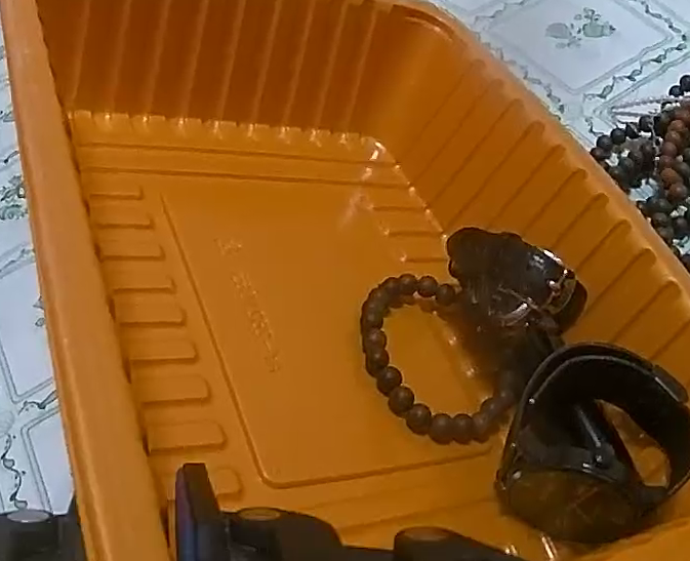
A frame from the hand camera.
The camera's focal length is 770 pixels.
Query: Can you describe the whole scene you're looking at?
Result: An orange plastic tray with ribbed sides sits on a pale, patterned tablecloth. Inside it, towards the right, are a loop of dark brown beads, a watch with a black strap and another dark, shiny item. More dark and brown beads lie on the cloth outside the tray, and parts of my black gripper show along the bottom edge.
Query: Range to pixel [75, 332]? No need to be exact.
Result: 13 cm.
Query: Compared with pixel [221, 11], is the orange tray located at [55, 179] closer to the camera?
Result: Yes.
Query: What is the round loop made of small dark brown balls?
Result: A beaded bracelet
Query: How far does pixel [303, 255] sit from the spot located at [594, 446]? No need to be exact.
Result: 12 cm.
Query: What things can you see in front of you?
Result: An orange tray, a beaded bracelet, a black-strapped watch, a dark shiny item, more beads, a patterned tablecloth
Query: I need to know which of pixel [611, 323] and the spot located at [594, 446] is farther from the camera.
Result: Pixel [611, 323].
